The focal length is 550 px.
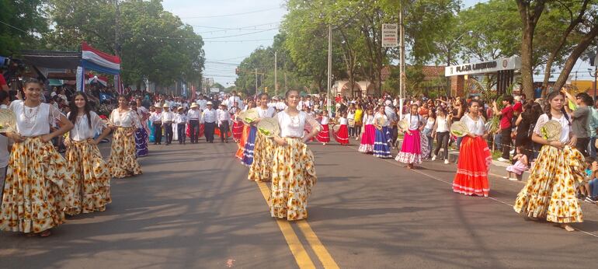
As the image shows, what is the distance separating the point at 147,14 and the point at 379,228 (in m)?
46.8

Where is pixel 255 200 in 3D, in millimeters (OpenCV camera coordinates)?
(-697, 1073, 8922)

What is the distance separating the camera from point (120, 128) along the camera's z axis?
1216 cm

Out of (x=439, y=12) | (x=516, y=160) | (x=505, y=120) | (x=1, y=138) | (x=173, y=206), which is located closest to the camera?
(x=1, y=138)

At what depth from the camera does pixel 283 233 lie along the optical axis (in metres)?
6.68

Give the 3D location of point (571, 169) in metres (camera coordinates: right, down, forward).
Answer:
(3.55, 0.46, 7.18)

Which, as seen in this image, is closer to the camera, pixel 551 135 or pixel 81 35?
pixel 551 135

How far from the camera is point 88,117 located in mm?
8344

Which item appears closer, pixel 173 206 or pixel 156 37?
pixel 173 206

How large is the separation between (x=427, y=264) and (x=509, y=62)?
20.6 metres

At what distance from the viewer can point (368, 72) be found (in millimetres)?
53062

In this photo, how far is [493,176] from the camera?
43.2 feet

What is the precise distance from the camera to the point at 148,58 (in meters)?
50.4

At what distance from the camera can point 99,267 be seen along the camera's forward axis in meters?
5.40

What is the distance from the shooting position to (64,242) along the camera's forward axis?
642 centimetres

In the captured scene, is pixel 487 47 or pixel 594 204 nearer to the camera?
pixel 594 204

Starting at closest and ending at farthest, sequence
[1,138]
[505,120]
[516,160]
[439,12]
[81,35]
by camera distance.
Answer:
[1,138] → [516,160] → [505,120] → [439,12] → [81,35]

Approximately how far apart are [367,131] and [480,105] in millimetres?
8437

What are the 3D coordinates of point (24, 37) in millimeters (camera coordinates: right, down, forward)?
(-13796, -4859, 27734)

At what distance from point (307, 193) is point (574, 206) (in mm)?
3412

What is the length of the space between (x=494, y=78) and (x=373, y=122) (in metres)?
26.8

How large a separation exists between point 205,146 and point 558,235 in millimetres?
15183

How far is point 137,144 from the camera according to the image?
16.6 m
